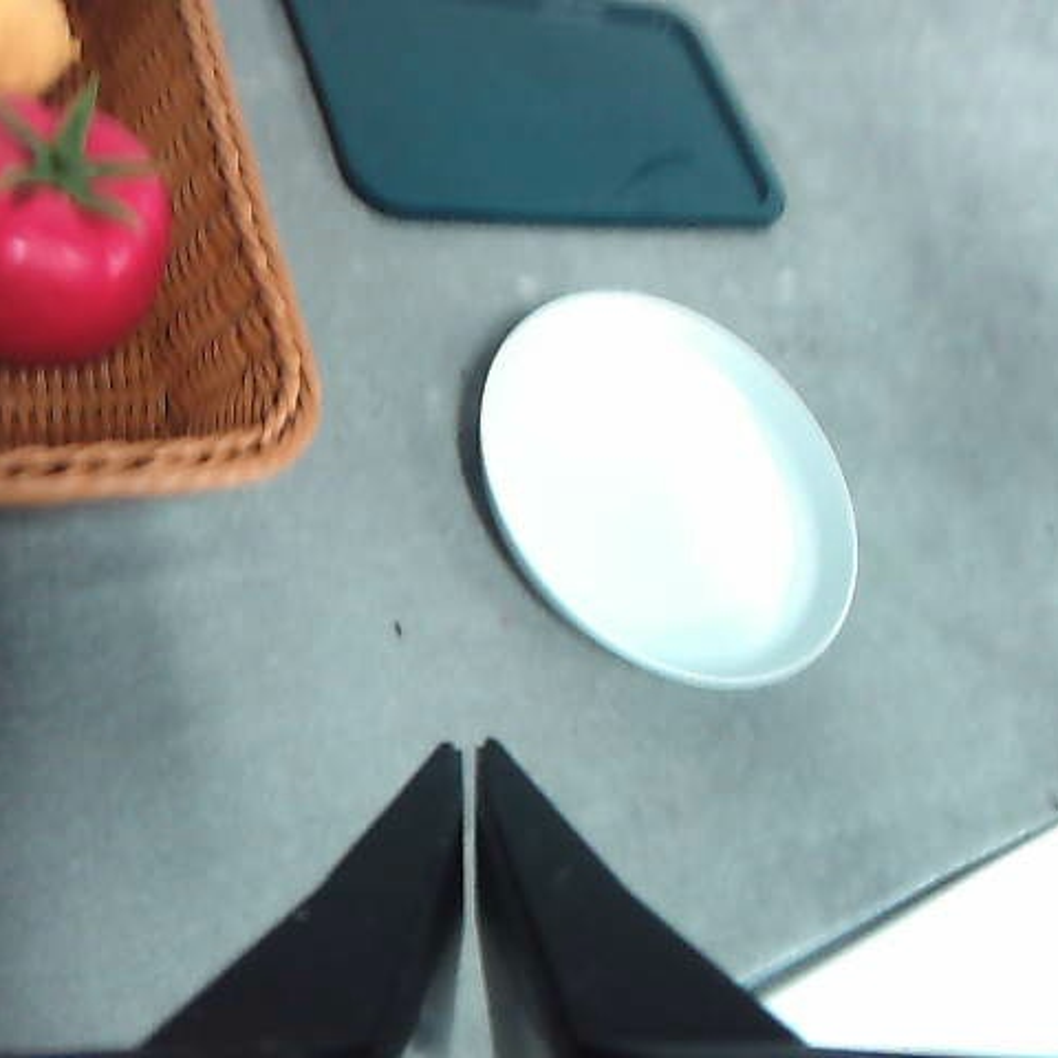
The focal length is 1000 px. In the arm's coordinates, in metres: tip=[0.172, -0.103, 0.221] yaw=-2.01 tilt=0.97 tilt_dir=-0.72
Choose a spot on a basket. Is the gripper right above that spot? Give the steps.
Basket: at (225, 419)
Going straight down, the gripper lands at: (203, 993)
Gap right in the picture ~ -0.024 m (as if seen from straight overhead; perspective puts the point's pixel right of the landing spot)
Gap up in the picture ~ 0.161 m
Picture right, in the arm's axes = (cos(yaw), sin(yaw)) = (cos(-2.01), sin(-2.01)) = (-0.425, -0.905)
Picture up, in the arm's axes = (-sin(yaw), cos(yaw)) = (0.905, -0.425)
Move = gap right * picture right + gap up * picture up = -0.024 * (-0.425, -0.905) + 0.161 * (0.905, -0.425) = (0.156, -0.047) m
New position = tip + move = (0.172, -0.103) + (0.156, -0.047) = (0.328, -0.150) m
Length of the move = sqrt(0.156**2 + (-0.047)**2) = 0.163 m
Lined up (within 0.02 m)? 0.163 >= 0.02, so no
